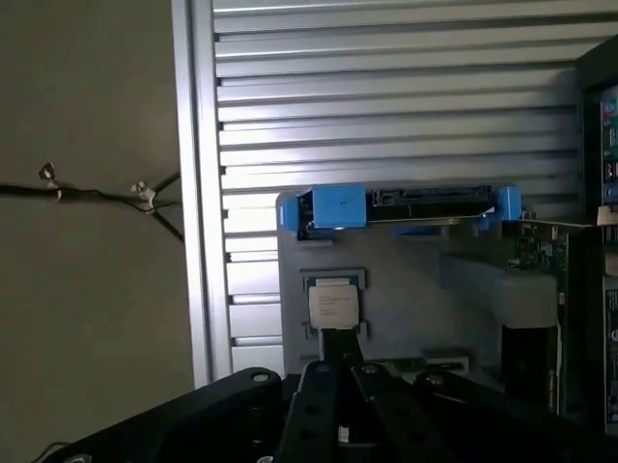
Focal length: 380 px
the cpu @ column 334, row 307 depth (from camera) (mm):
321
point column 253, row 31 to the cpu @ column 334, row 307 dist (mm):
252
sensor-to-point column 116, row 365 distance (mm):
1161
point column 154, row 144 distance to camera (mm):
1142
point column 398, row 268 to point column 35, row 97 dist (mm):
1314
